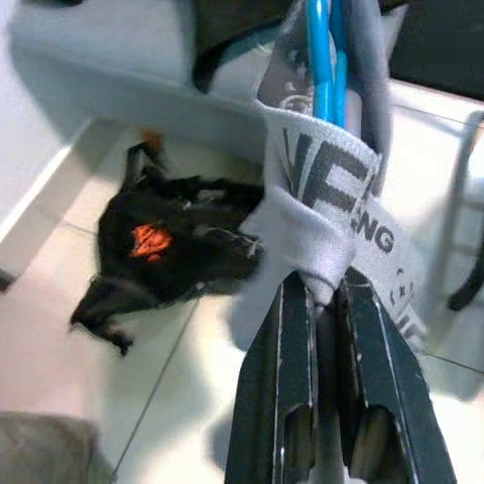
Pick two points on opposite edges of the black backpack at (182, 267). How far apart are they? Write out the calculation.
Actual size: about 29.3 cm
Endpoints: (98, 234), (233, 287)
Apparent size = sqrt((233 - 98)^2 + (287 - 234)^2) = 145 px
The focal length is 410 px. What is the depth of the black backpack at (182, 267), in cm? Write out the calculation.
Distance = focal length * actual size / apparent size = 410 * 29.3 / 145 = 82.8 cm
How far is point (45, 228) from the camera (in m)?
0.863
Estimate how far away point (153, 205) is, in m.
0.824
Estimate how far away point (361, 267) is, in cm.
11.9
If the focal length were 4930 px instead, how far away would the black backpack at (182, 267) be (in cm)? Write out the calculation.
Distance = focal length * actual size / apparent size = 4930 * 29.3 / 145 = 996.2 cm
